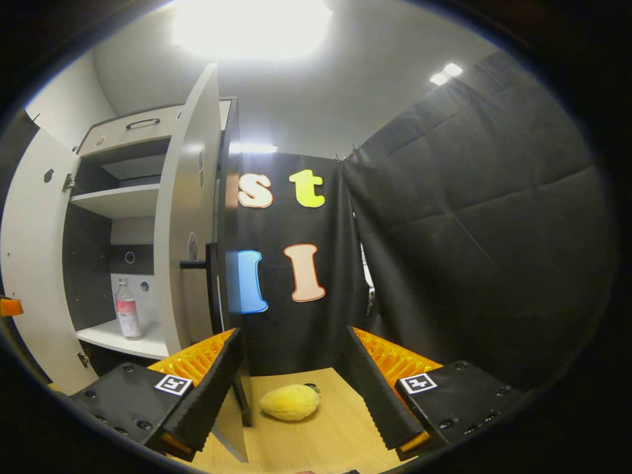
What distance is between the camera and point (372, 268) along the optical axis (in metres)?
0.980

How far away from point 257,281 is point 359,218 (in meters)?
0.620

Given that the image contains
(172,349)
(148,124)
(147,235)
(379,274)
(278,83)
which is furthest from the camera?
(278,83)

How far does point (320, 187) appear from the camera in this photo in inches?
46.24

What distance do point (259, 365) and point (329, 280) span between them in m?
0.575

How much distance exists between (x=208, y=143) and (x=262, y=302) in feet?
2.298

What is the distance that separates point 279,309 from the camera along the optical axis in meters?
0.873

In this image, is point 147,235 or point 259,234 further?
point 259,234

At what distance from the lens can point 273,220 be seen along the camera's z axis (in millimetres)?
1001

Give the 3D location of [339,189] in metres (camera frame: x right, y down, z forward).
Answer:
(0.141, -0.312, 1.199)

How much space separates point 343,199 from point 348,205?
47 millimetres

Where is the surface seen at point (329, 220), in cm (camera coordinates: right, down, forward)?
(7.3, -9.7, 111.1)

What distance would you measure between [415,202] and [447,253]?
0.254m

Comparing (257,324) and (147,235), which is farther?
(257,324)

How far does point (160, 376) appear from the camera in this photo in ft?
0.174

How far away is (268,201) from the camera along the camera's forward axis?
101.8 cm

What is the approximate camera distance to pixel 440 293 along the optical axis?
62.5 cm

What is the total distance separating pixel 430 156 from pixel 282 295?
906 mm

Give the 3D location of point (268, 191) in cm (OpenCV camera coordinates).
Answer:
(-24.1, -26.8, 103.3)

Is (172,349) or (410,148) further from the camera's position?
(410,148)

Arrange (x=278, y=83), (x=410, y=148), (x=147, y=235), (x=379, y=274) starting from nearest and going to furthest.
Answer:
(x=147, y=235) → (x=410, y=148) → (x=379, y=274) → (x=278, y=83)

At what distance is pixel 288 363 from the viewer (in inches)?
32.21

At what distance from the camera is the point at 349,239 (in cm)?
107.9
